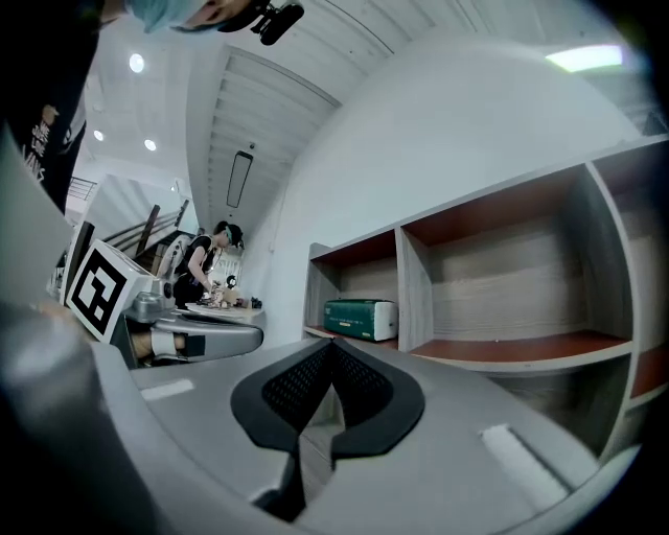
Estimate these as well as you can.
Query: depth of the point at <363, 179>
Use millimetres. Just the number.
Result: 597
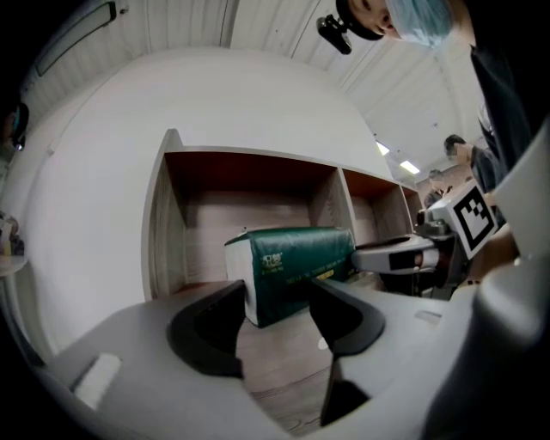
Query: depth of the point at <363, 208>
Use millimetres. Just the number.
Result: 421
